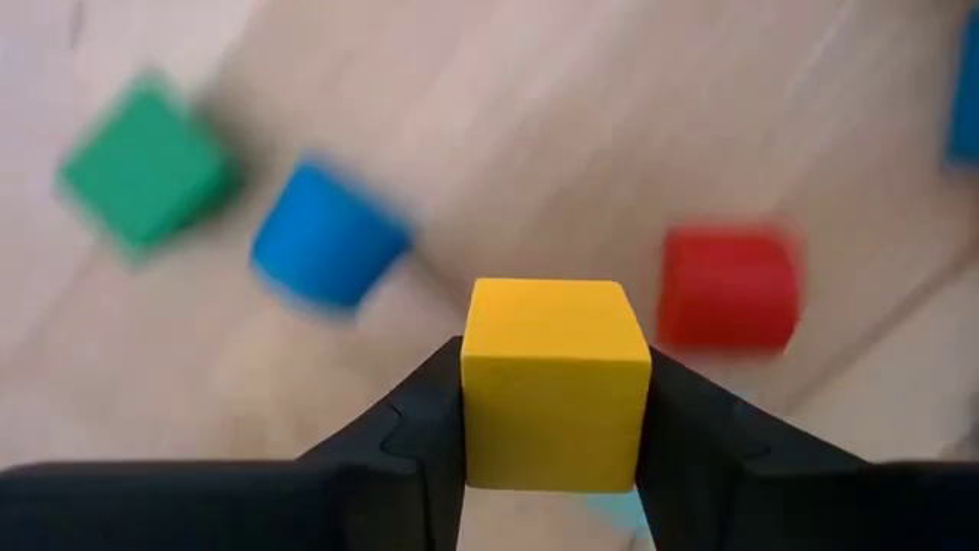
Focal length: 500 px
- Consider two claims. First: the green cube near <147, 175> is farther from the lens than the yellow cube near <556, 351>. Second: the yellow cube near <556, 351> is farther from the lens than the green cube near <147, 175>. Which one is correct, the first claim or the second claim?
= the first claim
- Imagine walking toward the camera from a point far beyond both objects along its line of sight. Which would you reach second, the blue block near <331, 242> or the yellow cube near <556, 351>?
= the yellow cube
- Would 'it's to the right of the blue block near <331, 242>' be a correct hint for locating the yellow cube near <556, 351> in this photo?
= yes
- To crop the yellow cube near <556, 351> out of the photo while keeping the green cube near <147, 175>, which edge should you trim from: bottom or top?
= bottom
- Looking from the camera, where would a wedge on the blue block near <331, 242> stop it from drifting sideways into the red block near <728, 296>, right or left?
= right
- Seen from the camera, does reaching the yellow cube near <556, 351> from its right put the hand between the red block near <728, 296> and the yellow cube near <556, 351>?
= yes
